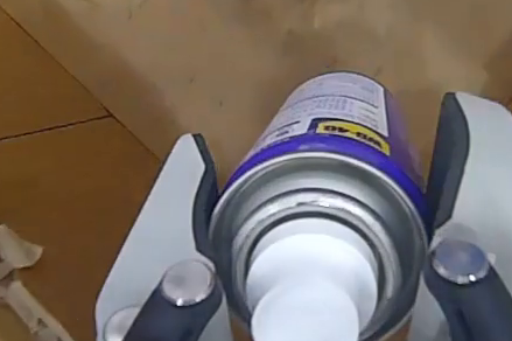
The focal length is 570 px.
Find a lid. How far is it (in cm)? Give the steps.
Position in the image: (313, 275)
Opposite edges: (247, 296), (377, 296)
Apparent size = 377 − 247 = 130 px
Actual size ≈ 2.0 cm
Depth = focal length × actual size / apparent size = 570 × 2.0 / 130 = 8.8 cm
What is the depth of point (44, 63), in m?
0.28
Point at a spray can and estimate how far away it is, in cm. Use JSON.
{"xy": [317, 223], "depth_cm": 9.4}
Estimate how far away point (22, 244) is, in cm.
17.2
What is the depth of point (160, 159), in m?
0.30
